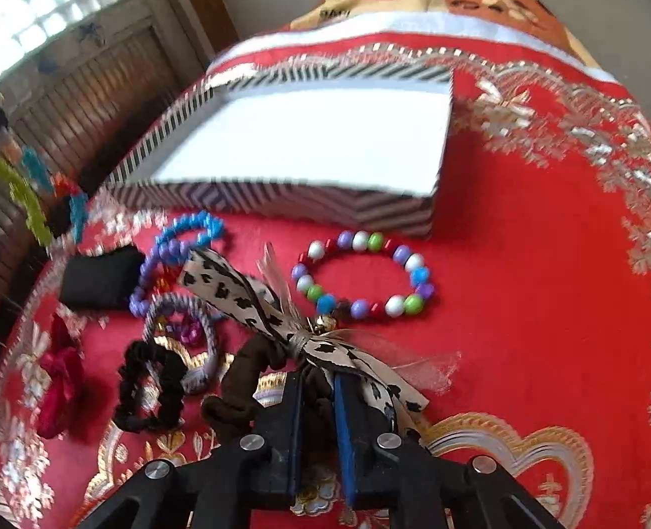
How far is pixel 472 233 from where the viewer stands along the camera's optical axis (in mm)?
176

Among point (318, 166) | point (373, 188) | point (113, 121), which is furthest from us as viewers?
point (113, 121)

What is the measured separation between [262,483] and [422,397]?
0.074 m

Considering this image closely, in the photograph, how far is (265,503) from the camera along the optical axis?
0.057 metres

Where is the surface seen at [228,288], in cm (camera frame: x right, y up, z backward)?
(-4.5, -1.1, -14.0)

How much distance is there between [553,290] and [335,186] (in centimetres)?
14.0

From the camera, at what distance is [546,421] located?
104mm

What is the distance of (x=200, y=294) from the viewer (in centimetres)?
14.2

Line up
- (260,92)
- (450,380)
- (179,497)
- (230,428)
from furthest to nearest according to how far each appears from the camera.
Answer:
(260,92)
(450,380)
(230,428)
(179,497)

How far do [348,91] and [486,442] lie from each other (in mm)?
360

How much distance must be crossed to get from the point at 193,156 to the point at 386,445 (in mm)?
341

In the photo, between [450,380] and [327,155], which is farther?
[327,155]

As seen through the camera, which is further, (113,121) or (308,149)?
(113,121)

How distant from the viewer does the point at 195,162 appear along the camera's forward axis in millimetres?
302

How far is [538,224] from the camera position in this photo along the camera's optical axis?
17.0 cm

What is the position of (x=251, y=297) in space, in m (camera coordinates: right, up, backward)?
(-0.033, -0.014, -0.135)

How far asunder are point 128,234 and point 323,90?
10.91 inches

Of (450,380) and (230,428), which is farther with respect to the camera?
(450,380)

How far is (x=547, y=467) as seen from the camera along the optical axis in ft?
0.298

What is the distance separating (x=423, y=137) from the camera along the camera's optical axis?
24.1 centimetres

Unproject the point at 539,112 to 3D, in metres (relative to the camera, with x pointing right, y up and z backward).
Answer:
(0.239, 0.179, -0.254)

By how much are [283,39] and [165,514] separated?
55.9 cm

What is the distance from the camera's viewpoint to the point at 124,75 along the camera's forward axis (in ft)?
1.501
